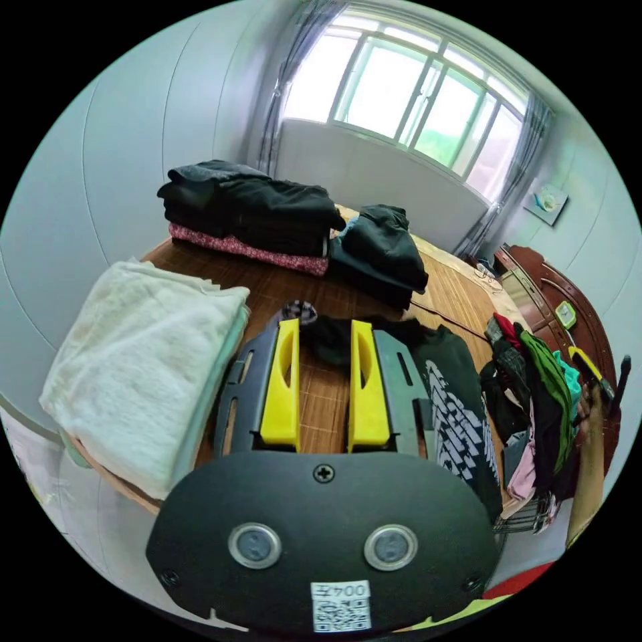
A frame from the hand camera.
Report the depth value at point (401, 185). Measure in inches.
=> Approx. 63.0 inches.
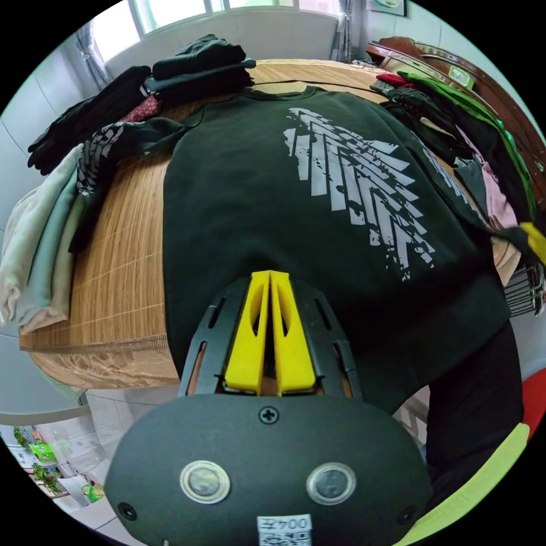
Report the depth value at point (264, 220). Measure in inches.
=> Approx. 8.4 inches.
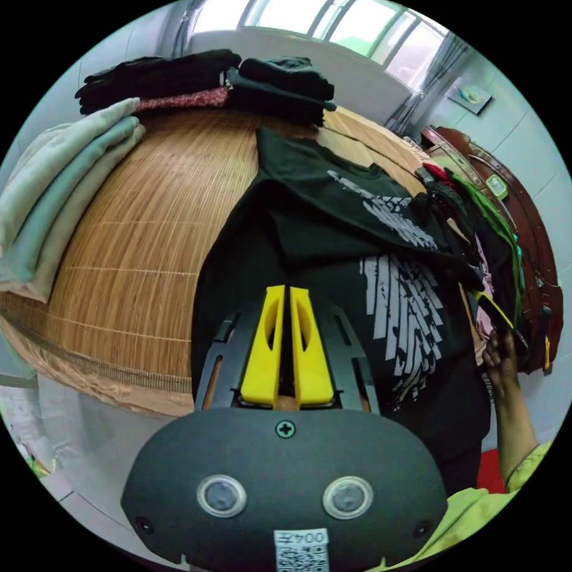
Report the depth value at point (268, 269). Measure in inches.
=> Approx. 8.0 inches.
